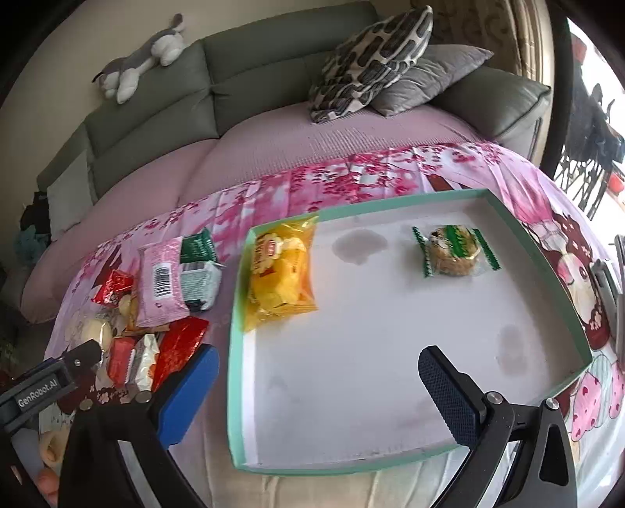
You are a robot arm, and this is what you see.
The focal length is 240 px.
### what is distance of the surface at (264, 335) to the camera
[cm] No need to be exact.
20 centimetres.

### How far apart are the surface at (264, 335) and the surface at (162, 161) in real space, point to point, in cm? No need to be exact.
89 centimetres.

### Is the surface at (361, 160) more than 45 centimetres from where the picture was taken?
Nope.

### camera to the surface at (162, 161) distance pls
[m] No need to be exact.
0.71 metres.

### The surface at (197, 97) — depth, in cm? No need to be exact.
71 centimetres.

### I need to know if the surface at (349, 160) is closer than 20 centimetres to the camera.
Nope.

